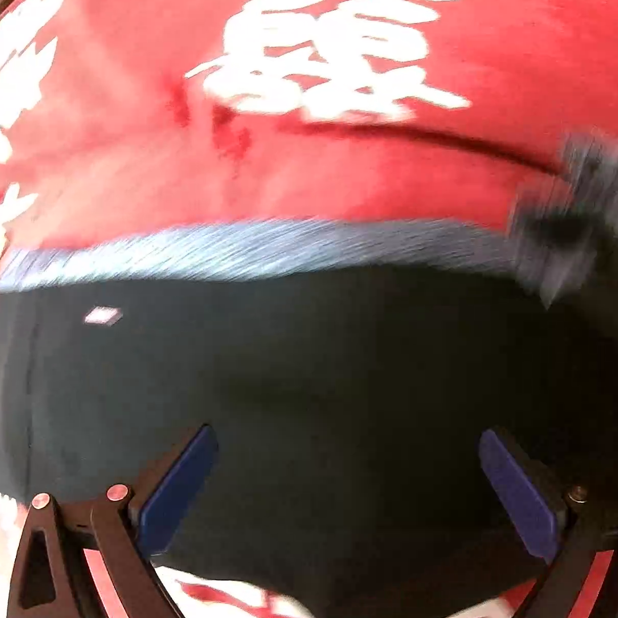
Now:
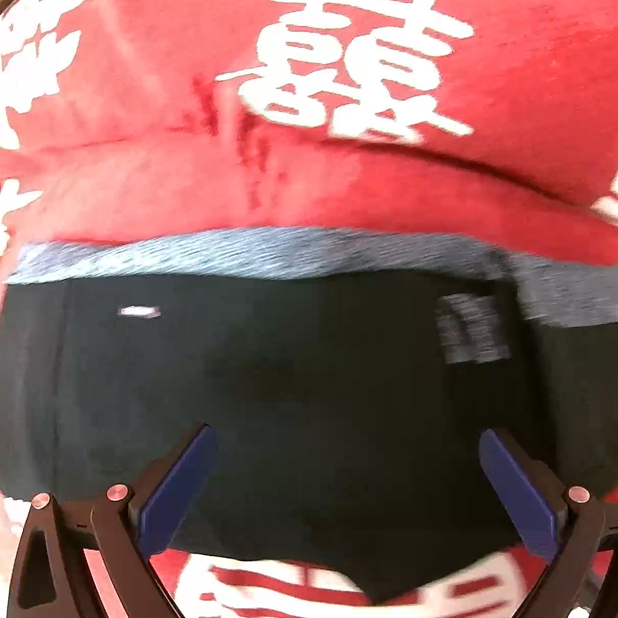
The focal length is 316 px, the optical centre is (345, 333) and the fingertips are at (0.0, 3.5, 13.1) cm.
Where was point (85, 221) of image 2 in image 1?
[68, 226]
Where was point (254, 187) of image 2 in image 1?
[233, 181]
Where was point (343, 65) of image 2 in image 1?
[314, 43]
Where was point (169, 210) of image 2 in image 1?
[142, 210]
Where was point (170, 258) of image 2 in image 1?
[133, 260]
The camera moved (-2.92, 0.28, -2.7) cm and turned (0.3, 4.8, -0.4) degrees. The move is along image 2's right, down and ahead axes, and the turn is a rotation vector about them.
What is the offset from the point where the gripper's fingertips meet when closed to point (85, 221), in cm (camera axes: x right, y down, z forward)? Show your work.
In image 1: (68, 226)
Lens distortion: too large to triangulate
Depth ≈ 17.8 cm
Right of the camera ≈ -21.0 cm
Down from the camera ≈ -9.1 cm
From the fingertips = (right, down, depth) - fingertips = (-21.0, -9.1, 17.8) - (0.0, 3.5, 13.1) = (-21.0, -12.6, 4.7) cm
Would the fingertips close on that exact spot? no
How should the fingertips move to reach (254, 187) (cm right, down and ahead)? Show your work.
In image 1: (233, 181)
Lens distortion: too large to triangulate
Depth ≈ 21.6 cm
Right of the camera ≈ -7.0 cm
Down from the camera ≈ -11.2 cm
From the fingertips = (right, down, depth) - fingertips = (-7.0, -11.2, 21.6) - (0.0, 3.5, 13.1) = (-7.0, -14.7, 8.5) cm
Would the fingertips close on that exact spot? no
